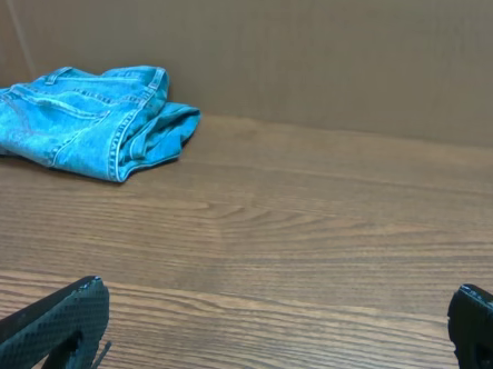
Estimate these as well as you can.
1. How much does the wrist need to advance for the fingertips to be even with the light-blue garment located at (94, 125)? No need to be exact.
0.35 m.
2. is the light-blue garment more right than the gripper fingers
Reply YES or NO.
NO.
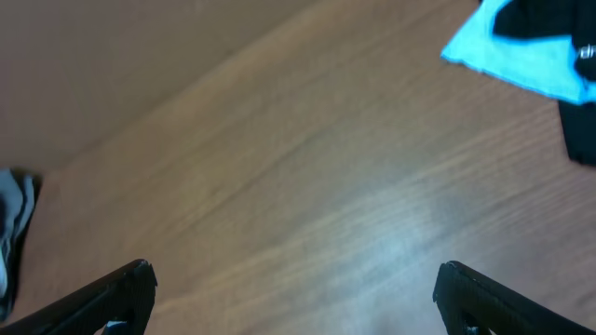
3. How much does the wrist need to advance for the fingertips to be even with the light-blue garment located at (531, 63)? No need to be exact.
0.29 m.
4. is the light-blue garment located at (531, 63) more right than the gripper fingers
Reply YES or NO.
YES.
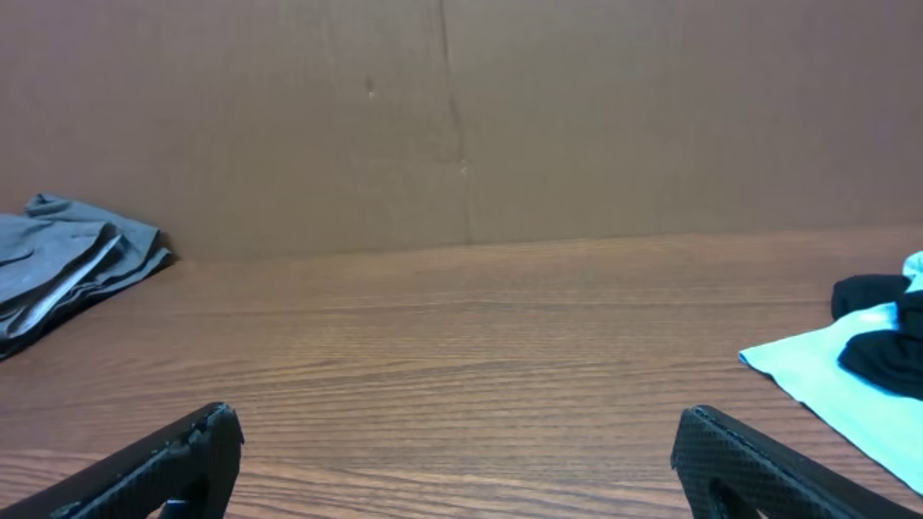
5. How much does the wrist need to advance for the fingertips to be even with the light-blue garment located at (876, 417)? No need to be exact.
0.16 m.
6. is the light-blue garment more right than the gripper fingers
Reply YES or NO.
YES.
